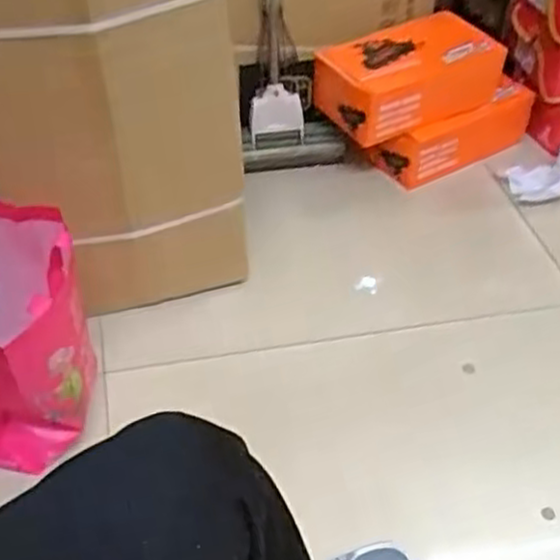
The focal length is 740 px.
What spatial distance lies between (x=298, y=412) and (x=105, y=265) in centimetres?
39.7

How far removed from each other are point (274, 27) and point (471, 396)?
2.501ft

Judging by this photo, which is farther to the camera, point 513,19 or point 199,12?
point 513,19

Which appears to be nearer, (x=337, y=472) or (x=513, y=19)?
(x=337, y=472)

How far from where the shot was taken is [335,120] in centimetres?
149.5

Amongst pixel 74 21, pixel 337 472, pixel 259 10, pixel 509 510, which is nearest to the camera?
pixel 74 21

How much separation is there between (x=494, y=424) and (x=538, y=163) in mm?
636

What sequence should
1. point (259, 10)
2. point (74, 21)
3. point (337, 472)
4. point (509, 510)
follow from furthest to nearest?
point (259, 10) > point (337, 472) > point (509, 510) > point (74, 21)

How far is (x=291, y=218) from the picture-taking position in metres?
1.453

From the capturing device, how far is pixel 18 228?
100.1 cm

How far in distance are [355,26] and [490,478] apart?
0.871 m

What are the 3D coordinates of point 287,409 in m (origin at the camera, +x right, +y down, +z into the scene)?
(0.011, 0.208, 1.171)

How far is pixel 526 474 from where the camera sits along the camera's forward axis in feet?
3.336

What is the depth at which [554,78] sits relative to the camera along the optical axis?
1424 mm

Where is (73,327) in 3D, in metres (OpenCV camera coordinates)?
(-0.261, 0.060, 0.914)

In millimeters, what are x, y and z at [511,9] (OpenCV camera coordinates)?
(419, -492, 1469)

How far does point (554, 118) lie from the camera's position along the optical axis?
147.8cm

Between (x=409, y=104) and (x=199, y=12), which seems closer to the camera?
(x=199, y=12)

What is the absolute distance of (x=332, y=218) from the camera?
1.443 metres

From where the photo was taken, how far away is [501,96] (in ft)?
4.768

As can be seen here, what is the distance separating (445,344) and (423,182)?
0.413m

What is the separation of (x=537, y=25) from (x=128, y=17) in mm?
863

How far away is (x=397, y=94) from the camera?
135.3 centimetres
